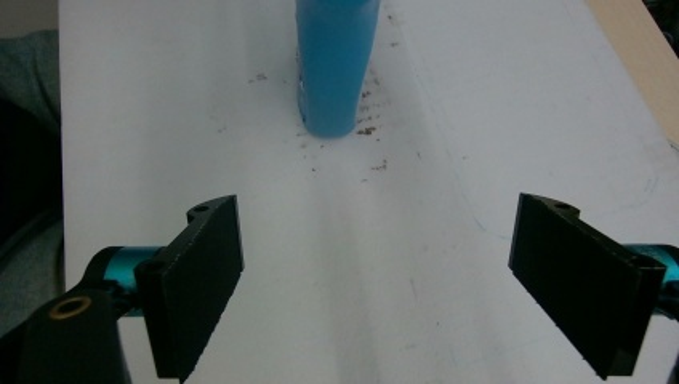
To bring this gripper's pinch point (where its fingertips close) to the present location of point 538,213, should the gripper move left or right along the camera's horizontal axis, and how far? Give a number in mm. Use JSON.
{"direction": "right", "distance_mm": 44}

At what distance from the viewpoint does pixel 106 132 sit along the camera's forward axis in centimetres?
27.9

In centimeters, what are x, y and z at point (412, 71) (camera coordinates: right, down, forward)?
(6.7, -11.0, 31.7)

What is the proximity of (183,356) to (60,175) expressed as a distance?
15.12 inches

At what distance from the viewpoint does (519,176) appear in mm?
291

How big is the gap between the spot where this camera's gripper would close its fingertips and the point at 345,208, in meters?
0.16

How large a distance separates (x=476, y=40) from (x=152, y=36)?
0.30m

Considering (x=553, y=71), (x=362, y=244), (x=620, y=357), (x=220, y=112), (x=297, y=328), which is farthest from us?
(x=553, y=71)

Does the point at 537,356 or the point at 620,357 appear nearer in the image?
the point at 620,357

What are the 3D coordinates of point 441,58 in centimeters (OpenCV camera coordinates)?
(9.5, -12.4, 32.3)

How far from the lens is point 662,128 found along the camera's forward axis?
1.041ft

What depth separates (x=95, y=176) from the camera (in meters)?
0.27

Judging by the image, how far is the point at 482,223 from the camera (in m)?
0.28

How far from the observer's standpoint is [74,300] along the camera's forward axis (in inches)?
2.41

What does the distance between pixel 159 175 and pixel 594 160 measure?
36.4cm

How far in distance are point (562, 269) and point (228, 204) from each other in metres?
0.09

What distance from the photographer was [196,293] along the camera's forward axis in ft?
0.25

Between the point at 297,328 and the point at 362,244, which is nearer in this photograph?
the point at 297,328

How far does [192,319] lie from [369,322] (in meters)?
0.19

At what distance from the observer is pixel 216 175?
0.27 meters

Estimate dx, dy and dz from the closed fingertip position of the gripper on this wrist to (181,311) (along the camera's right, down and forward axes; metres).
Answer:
(-0.040, 0.017, -0.043)

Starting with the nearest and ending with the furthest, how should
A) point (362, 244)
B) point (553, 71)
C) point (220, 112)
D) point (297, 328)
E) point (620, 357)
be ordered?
point (620, 357) → point (297, 328) → point (362, 244) → point (220, 112) → point (553, 71)

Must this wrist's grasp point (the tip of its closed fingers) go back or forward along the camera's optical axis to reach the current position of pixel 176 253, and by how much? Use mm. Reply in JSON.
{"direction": "back", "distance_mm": 41}

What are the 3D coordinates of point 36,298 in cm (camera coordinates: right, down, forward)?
(-26.4, 9.3, 30.1)

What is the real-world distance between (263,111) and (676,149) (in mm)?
369

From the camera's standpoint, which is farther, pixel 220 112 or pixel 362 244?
pixel 220 112

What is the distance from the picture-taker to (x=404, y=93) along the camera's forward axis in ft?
1.01
